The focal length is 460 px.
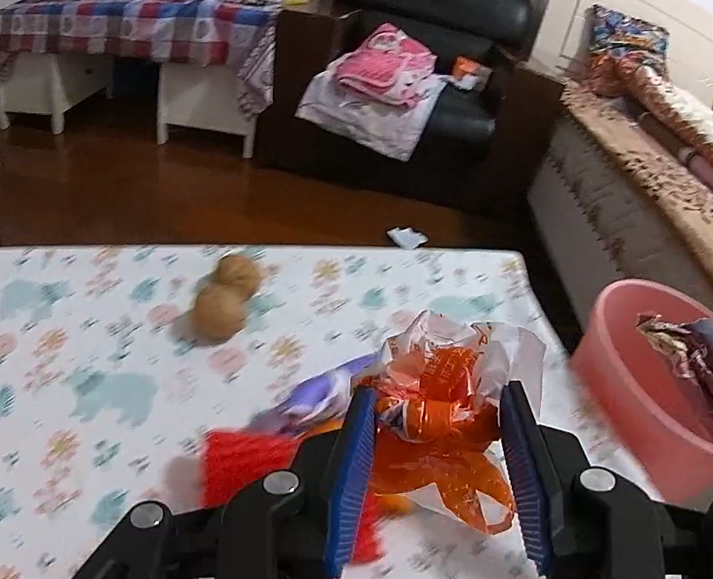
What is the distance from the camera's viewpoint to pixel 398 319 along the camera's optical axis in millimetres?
355

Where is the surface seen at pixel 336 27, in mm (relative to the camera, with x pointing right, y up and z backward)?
(-89, 772, -1201)

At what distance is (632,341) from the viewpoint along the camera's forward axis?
427 millimetres

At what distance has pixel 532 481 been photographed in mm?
77

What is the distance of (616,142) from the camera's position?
3.230ft

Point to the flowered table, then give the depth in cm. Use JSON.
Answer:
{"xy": [75, 373], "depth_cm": 25.7}

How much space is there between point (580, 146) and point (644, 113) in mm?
382

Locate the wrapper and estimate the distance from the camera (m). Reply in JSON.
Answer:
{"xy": [705, 365], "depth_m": 0.163}

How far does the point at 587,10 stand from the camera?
1480 millimetres

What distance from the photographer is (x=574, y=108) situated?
1210mm

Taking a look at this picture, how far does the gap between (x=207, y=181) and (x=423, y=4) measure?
105.0 cm

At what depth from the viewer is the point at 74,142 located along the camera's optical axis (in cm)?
148.5

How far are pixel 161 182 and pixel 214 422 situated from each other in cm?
131.7

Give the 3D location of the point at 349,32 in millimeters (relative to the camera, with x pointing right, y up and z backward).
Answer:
(-56, 882, -1410)

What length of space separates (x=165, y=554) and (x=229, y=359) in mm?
239

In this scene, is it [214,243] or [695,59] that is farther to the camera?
[695,59]

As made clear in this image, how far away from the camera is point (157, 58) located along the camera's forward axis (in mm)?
1287

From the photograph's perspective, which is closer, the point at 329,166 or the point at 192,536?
the point at 192,536

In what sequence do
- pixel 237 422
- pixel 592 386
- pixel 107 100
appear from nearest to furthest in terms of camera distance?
pixel 237 422 < pixel 592 386 < pixel 107 100
